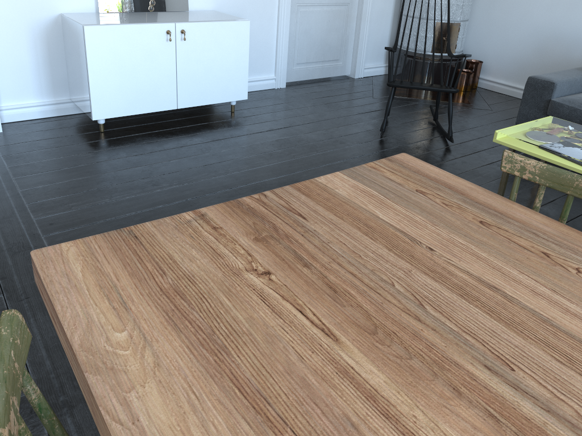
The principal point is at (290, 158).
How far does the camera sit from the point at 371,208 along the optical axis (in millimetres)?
1163

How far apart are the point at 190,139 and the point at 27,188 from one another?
110cm

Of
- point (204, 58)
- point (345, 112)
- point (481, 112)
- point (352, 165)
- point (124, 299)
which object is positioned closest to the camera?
point (124, 299)

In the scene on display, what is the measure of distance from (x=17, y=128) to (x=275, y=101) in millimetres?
2006

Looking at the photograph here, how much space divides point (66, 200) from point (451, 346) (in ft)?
7.39

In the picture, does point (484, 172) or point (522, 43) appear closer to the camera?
point (484, 172)

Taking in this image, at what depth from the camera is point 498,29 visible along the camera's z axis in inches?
201

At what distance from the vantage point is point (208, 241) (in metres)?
0.99

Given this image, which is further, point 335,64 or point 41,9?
point 335,64

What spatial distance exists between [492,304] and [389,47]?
2.95 m

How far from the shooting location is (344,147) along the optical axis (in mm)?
3472

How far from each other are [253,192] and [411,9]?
324cm

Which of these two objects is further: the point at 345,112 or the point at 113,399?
the point at 345,112

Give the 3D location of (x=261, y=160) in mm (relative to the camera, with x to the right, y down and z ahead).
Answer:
(-185, 16, 3171)

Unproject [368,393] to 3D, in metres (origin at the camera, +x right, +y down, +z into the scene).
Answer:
(0.10, 0.32, 0.67)

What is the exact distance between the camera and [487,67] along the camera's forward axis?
528cm

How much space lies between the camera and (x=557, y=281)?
36.9 inches

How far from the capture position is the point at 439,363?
2.40 feet

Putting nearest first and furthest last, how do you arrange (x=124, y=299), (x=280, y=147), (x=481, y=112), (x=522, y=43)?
(x=124, y=299) < (x=280, y=147) < (x=481, y=112) < (x=522, y=43)

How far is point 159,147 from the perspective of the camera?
3.27m

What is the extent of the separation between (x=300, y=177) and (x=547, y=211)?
1392 millimetres

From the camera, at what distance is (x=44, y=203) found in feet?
8.20

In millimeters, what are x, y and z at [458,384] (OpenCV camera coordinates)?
(235, 316, 699)
